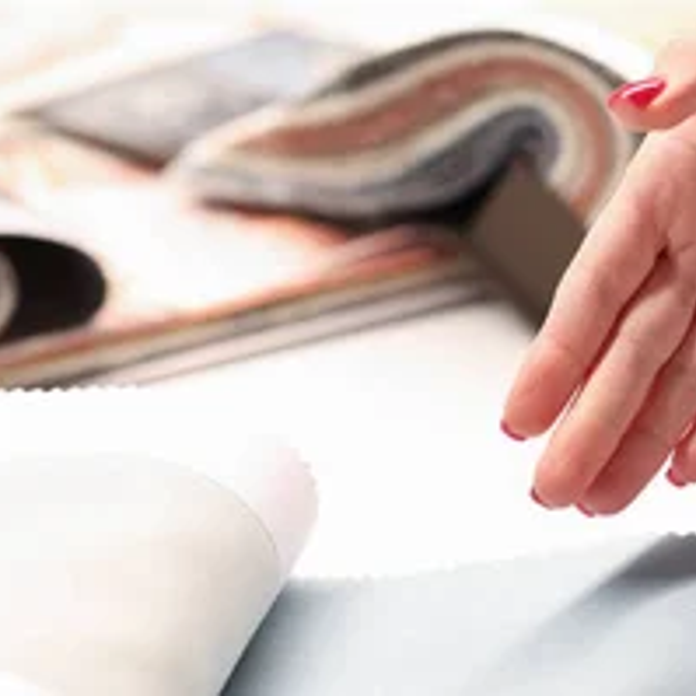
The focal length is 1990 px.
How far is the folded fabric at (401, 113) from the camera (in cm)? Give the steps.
Endpoints: (167, 166), (636, 145)
Physical span ≈ 22.8 cm
Span in the image = √((636 − 167)² + (166 − 145)²) = 469 px
Distance from the camera = focal length × physical span ÷ span in the image = 1990 × 22.8 ÷ 469 = 96.7 cm
